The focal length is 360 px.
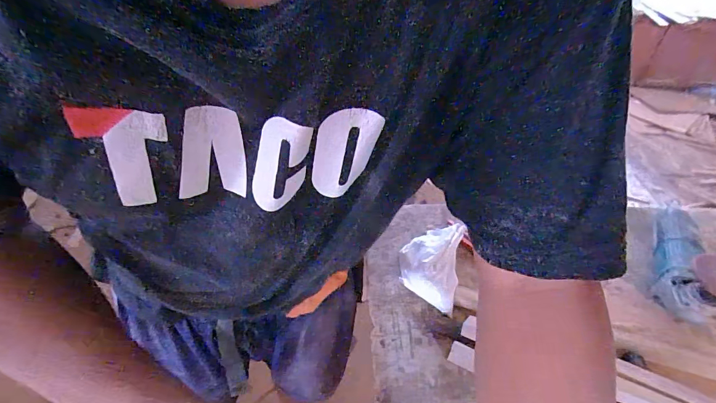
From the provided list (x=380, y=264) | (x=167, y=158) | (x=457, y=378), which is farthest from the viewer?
(x=380, y=264)

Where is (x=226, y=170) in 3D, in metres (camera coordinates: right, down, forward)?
(-0.087, -0.020, 0.240)

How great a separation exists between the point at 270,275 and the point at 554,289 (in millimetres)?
223

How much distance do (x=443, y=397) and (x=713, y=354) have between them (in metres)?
0.401

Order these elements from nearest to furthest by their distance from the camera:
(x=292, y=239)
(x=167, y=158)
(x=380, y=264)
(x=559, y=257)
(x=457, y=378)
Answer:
1. (x=167, y=158)
2. (x=559, y=257)
3. (x=292, y=239)
4. (x=457, y=378)
5. (x=380, y=264)

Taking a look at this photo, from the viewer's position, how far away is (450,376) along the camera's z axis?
18.47 inches

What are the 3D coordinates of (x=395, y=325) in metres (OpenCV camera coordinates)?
(0.054, 0.177, 0.516)

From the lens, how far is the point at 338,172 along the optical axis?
237 millimetres

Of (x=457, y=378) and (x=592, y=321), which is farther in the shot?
(x=457, y=378)

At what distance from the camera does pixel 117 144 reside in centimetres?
19.2

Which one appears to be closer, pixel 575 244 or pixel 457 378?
pixel 575 244

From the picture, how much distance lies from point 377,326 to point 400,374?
0.071 metres

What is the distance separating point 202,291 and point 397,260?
34.0 centimetres

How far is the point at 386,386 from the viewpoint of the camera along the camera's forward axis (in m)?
0.458

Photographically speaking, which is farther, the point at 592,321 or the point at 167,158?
the point at 592,321

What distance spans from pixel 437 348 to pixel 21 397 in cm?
133.1

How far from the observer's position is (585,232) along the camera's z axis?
0.225 meters

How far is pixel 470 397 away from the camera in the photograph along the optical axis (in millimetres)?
454

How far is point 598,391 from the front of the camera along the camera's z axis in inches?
8.76

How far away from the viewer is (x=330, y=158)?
0.752ft

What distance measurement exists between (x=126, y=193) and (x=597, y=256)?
0.950ft

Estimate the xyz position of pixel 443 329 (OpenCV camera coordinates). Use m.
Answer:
(0.122, 0.182, 0.513)

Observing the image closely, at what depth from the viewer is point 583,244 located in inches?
8.91
